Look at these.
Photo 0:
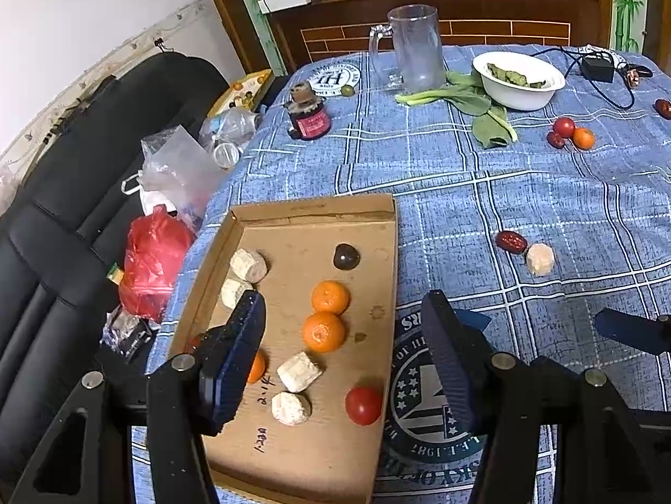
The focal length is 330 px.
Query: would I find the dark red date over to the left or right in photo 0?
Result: Right.
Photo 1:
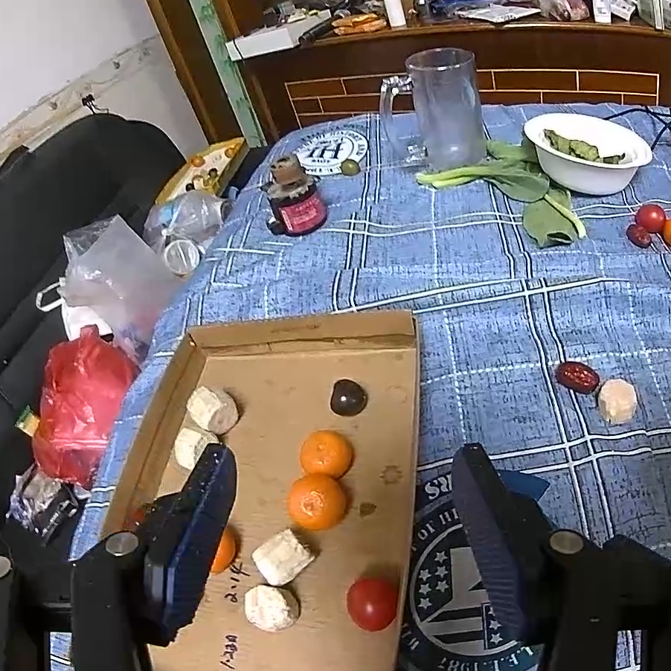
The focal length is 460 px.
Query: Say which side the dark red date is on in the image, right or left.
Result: Right.
